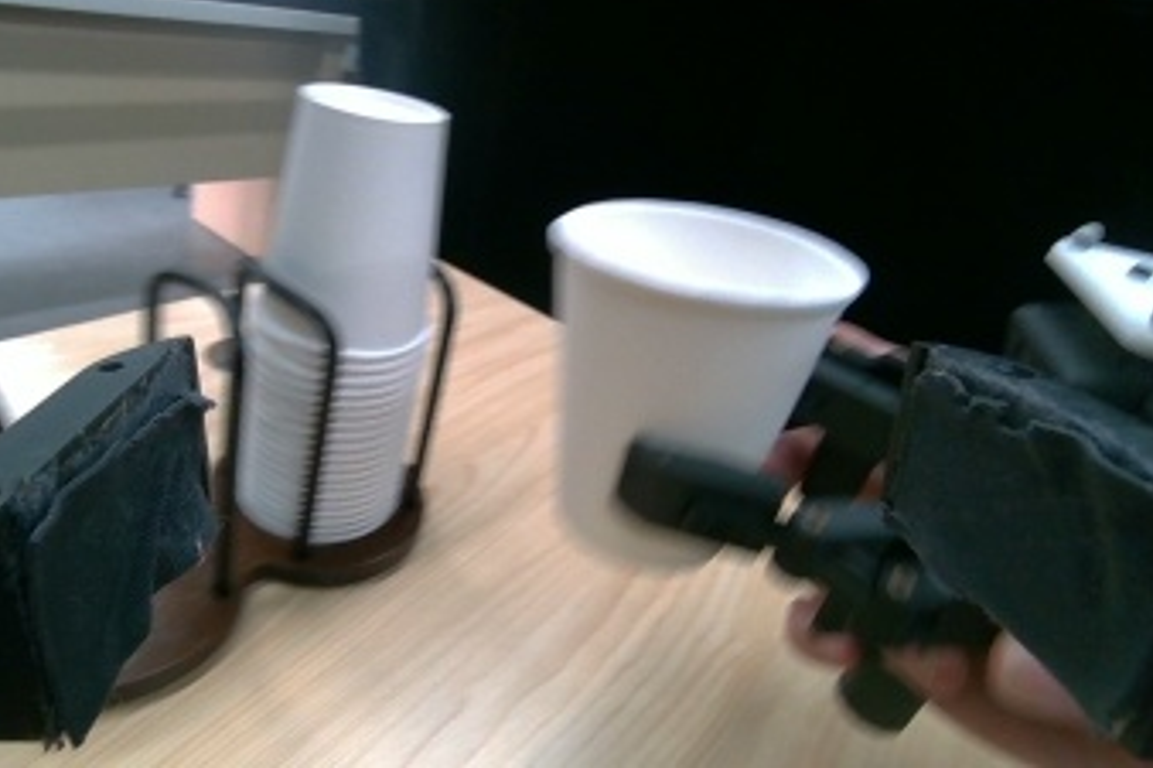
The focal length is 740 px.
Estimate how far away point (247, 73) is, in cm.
161.2
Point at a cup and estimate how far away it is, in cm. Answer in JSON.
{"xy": [701, 360], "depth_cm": 17.7}
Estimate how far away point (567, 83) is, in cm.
120.1
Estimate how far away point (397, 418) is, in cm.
31.8
